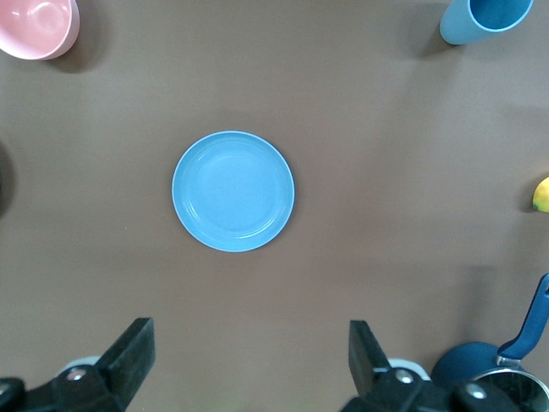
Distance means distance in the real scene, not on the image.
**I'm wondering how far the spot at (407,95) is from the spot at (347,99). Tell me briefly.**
Close to 9.4 cm.

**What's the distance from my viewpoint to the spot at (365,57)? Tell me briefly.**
Around 51.9 cm.

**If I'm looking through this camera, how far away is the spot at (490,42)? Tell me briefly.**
51.0 cm or so.

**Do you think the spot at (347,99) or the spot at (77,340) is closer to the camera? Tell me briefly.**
Looks like the spot at (347,99).

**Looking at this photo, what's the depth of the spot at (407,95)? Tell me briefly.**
52.7 cm or so.

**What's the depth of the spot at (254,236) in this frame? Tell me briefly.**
Maybe 57.0 cm.

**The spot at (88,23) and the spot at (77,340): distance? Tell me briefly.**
Just about 56.0 cm.

